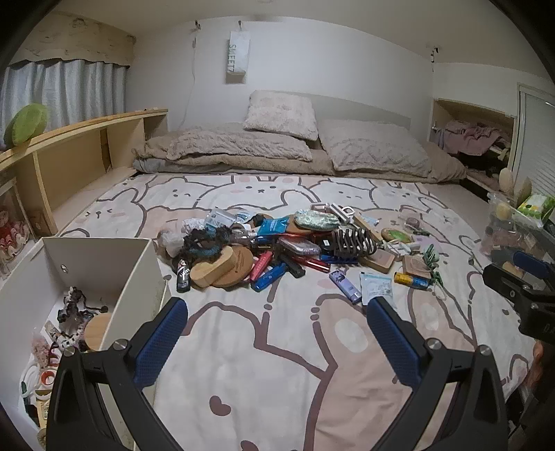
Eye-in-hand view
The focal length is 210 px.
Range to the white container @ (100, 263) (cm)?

Maybe 24.2 centimetres.

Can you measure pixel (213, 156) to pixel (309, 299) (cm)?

I'd say 75.2 centimetres.

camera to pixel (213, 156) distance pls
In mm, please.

Looks like 846 millimetres.

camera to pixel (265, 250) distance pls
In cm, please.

Roughly 43.8 centimetres.

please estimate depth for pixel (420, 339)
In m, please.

The depth is 0.064 metres.

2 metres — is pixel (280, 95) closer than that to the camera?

Yes.

